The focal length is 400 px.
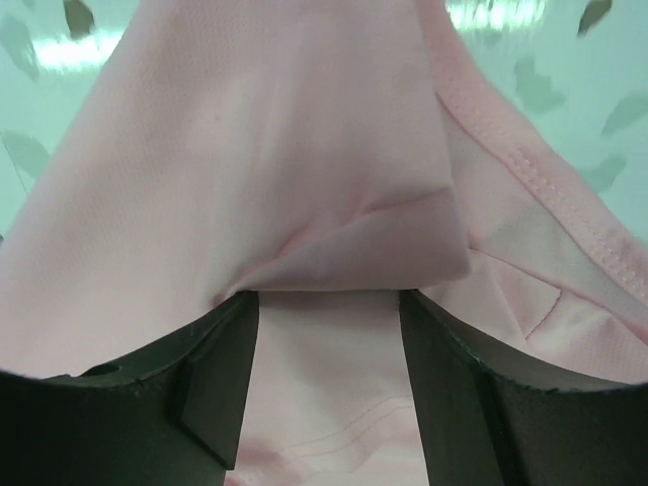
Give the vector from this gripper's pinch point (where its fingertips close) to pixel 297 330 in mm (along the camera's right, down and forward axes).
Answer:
(-13, 15, 13)

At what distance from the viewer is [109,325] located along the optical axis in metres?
0.16

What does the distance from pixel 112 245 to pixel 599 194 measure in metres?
0.17

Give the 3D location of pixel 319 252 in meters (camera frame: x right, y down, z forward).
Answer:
(-0.004, 0.001, 0.142)

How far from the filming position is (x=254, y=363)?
172 millimetres

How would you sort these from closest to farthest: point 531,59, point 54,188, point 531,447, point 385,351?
1. point 531,447
2. point 531,59
3. point 54,188
4. point 385,351

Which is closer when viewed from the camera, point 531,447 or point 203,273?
point 531,447

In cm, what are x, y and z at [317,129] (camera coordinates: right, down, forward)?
(-0.5, -3.7, 12.4)

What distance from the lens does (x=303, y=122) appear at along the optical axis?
0.12 m

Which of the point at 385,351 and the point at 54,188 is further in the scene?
the point at 385,351

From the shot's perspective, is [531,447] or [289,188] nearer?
[531,447]

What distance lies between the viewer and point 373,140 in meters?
0.12

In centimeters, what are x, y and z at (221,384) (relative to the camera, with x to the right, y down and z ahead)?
(-2.8, 3.4, 10.0)

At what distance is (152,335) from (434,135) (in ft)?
0.45

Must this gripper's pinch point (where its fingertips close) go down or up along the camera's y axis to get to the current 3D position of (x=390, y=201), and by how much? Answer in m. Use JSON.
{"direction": "up", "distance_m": 0.034}

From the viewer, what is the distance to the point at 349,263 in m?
0.14

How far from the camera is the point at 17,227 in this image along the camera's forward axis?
0.466 feet

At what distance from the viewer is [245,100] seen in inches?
4.81

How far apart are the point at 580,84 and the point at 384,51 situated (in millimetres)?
59

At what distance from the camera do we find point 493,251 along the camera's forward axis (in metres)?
0.14

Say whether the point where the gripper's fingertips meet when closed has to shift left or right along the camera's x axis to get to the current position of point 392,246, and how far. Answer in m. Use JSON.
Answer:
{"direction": "right", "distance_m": 0.023}

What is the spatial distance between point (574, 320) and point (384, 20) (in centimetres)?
12.8

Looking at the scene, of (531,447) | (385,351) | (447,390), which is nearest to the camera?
(531,447)

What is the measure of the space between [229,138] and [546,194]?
10.6 centimetres

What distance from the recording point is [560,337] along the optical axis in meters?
0.16

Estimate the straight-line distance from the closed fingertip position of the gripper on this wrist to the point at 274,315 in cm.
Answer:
2.5

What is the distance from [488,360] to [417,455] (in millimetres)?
129
